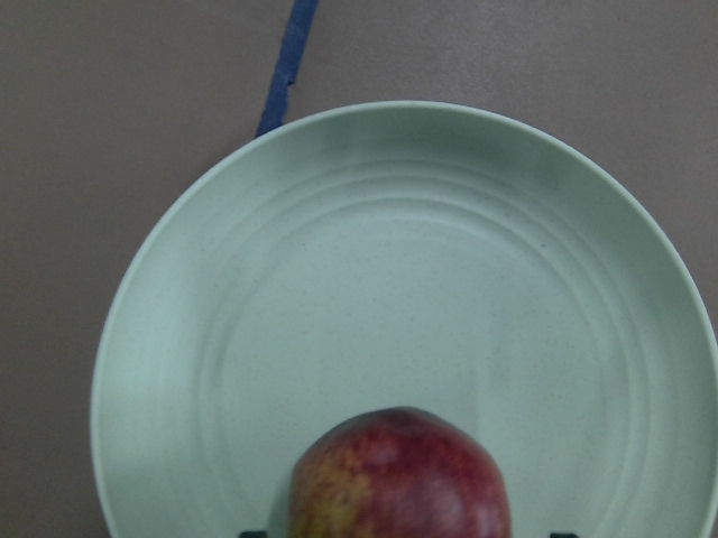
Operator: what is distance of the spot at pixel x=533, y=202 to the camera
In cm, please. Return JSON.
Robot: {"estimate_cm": 20.7}
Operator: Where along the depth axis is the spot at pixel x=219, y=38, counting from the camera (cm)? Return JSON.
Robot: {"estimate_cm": 22.7}
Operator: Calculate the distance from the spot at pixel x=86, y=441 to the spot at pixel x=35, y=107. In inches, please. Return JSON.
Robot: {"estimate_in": 5.7}
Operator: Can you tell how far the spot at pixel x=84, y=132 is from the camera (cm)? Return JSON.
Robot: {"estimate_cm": 22.4}
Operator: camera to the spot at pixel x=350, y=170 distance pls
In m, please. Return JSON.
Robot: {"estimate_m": 0.205}
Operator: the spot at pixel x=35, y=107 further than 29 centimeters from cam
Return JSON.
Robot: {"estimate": false}
